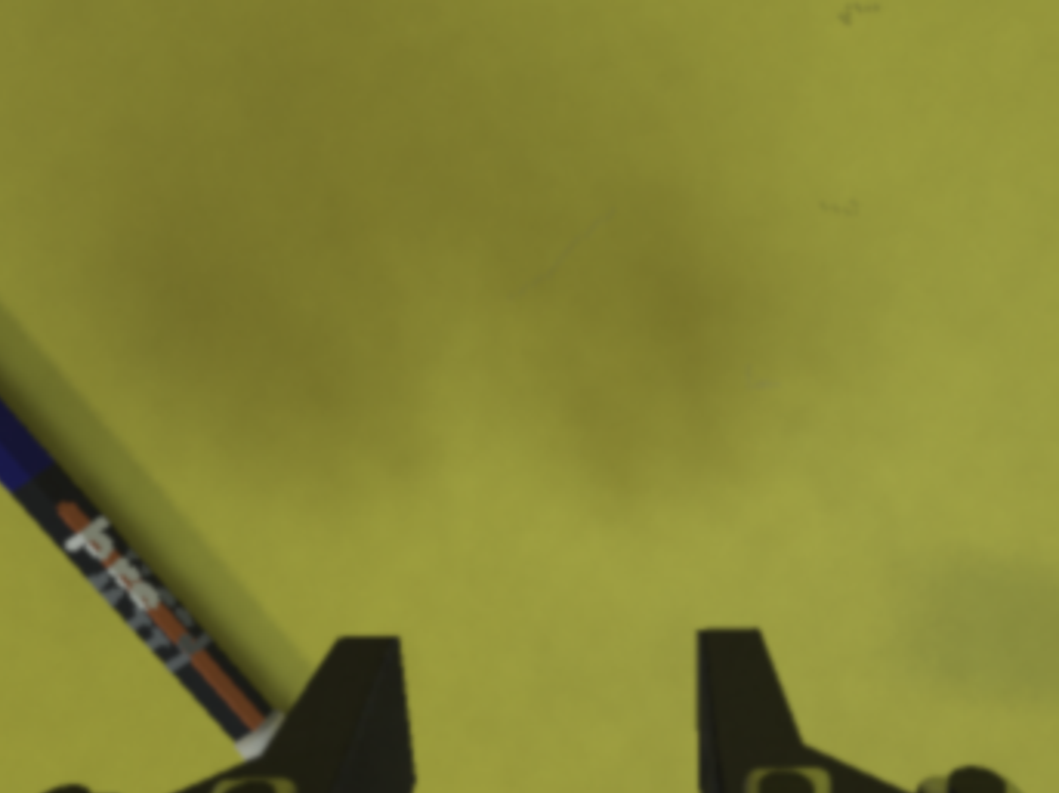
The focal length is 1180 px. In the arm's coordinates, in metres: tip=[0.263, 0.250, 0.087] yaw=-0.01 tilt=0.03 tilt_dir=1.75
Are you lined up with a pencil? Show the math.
Pencil: at (50, 498)
Going straight down, the gripper lands at: (573, 556)
Error right in the image ≈ -0.068 m
Error up in the image ≈ 0.012 m
Image right, in the arm's axes = (cos(yaw), sin(yaw)) = (cos(-0.01), sin(-0.01)) = (1.000, -0.010)
Image up, in the arm's axes = (-sin(yaw), cos(yaw)) = (0.010, 1.000)
Move = error right * image right + error up * image up = -0.068 * (1.000, -0.010) + 0.012 * (0.010, 1.000) = (-0.068, 0.013) m
Goal = tip + move = (0.263, 0.250) + (-0.068, 0.013) = (0.195, 0.263) m
Distance to move = sqrt((-0.068)^2 + 0.013^2) = 0.069 m
Lined up (within 0.02 m)? 0.069 >= 0.02, so no
